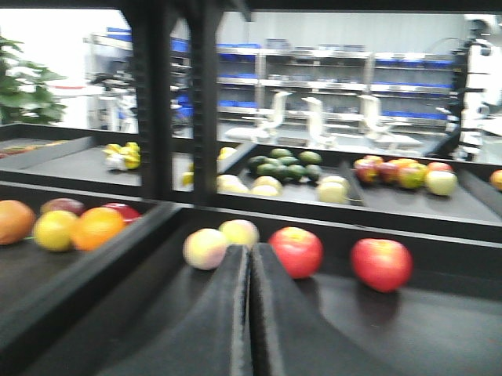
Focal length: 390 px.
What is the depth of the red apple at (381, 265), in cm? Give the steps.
True size ~ 9.1 cm
Endpoints: (381, 239), (381, 291)
Size in pixels = 291 - 239 = 52 px
Distance from the camera = focal length * true size / size in pixels = 390 * 9.1 / 52 = 68.2 cm
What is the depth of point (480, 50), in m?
2.00
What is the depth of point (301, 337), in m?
0.07
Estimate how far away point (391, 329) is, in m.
0.59
